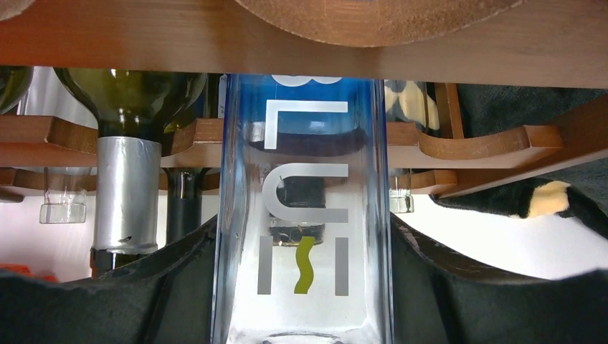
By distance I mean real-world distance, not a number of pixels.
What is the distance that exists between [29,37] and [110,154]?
0.08 metres

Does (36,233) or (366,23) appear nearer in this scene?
(366,23)

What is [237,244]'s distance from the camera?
101 millimetres

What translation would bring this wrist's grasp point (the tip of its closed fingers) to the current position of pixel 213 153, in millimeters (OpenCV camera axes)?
(-51, -30, 22)

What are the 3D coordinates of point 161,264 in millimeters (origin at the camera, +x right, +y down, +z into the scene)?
(-38, 24, 80)

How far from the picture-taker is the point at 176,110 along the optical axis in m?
0.17

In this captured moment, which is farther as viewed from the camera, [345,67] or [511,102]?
[511,102]

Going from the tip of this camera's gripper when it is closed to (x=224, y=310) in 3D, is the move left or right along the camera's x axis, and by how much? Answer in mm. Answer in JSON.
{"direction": "left", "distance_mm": 24}

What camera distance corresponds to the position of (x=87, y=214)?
11.22 inches

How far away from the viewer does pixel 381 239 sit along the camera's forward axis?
103mm

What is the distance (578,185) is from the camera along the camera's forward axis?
0.29 meters

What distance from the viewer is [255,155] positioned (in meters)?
0.11

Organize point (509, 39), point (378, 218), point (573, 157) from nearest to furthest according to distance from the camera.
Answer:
point (509, 39) → point (378, 218) → point (573, 157)

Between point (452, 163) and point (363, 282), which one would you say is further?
point (452, 163)

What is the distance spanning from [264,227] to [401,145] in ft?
0.34

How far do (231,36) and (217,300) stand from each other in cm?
7.7

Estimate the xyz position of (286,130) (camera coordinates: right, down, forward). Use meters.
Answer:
(-0.008, -0.015, 0.109)

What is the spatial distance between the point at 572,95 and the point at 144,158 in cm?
29.9

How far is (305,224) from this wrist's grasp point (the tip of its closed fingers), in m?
0.05

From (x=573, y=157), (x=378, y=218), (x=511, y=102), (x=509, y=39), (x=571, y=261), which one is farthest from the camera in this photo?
(x=571, y=261)

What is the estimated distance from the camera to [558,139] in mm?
185

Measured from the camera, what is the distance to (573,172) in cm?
27.4

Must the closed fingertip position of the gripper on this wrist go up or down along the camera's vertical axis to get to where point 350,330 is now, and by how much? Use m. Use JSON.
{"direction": "down", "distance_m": 0.030}

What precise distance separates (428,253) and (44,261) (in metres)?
0.33

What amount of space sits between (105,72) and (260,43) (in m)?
0.10

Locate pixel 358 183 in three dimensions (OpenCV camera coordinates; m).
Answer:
(0.017, 0.004, 0.106)

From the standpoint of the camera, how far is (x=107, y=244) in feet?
0.46
